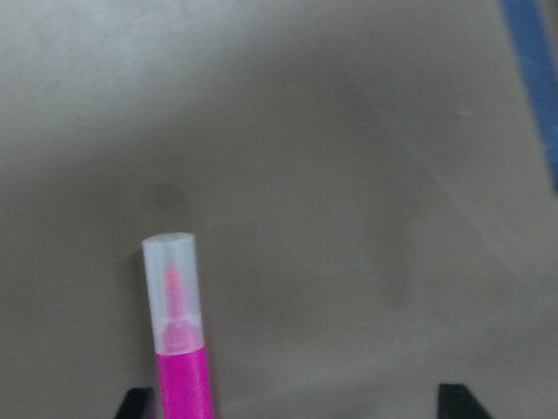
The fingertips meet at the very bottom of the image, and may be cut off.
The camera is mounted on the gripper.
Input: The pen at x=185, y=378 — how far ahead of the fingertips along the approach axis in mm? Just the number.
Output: 31
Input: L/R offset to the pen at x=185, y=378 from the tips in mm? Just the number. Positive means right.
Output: -37
